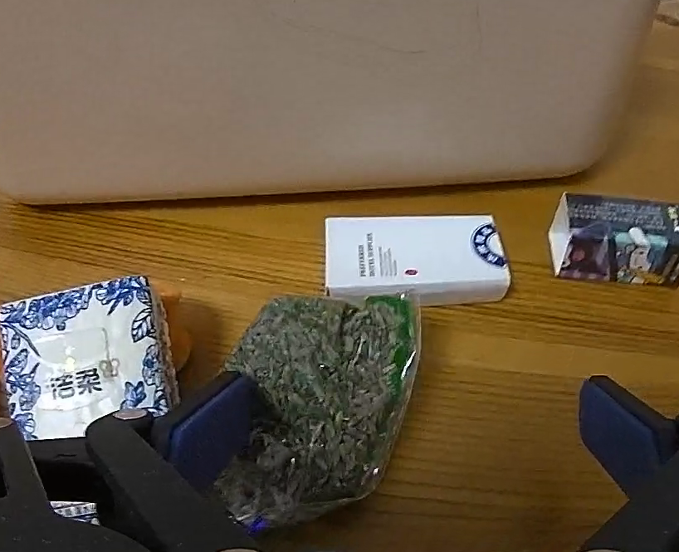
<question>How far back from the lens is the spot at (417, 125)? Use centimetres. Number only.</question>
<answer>20.2</answer>
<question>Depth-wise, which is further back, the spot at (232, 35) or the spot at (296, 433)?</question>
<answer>spot at (232, 35)</answer>
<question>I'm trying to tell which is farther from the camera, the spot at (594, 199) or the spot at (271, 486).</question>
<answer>spot at (594, 199)</answer>
